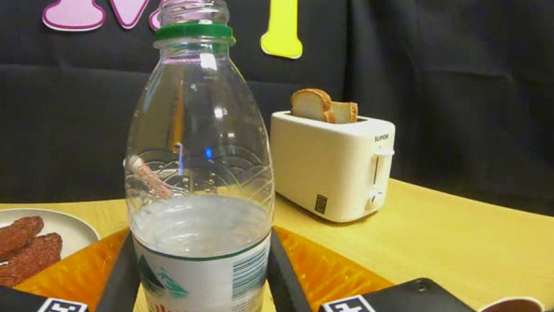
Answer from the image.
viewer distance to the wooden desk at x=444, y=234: 42.0 cm.
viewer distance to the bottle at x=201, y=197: 10.0 cm.
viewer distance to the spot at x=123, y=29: 45.0 cm.
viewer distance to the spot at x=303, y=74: 85.6 cm.
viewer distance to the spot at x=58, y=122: 40.9 cm.
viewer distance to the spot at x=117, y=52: 45.3 cm.
